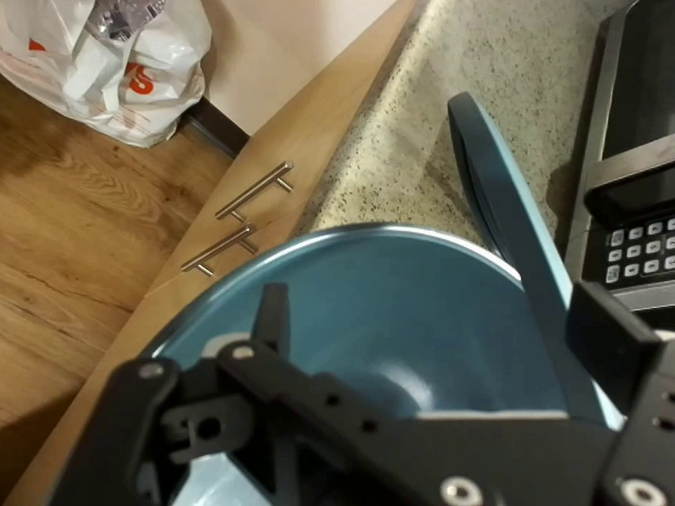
What's the distance between the surface at [142, 254] and the bowl at pixel [368, 281]? Report lengths in centimeters.
Just about 73.2 centimetres.
the surface at [142, 254] or the bowl at pixel [368, 281] nearer to camera
The bowl at pixel [368, 281].
Checking: how far is the surface at [68, 77] from my camera right now? Report lengths in centimeters.
I'd say 76.2 centimetres.
Please report how much more distance separates the camera from the surface at [104, 31] than from the surface at [348, 116]. Report lengths in centimeters.
Estimated 30.6 centimetres.
Tell me the distance from the camera to the surface at [661, 170]. Report lengths in centimeters.
Close to 39.4 centimetres.
Are the camera and the surface at [621, 178] separated by more than 20 centimetres? (Y/N)
Y
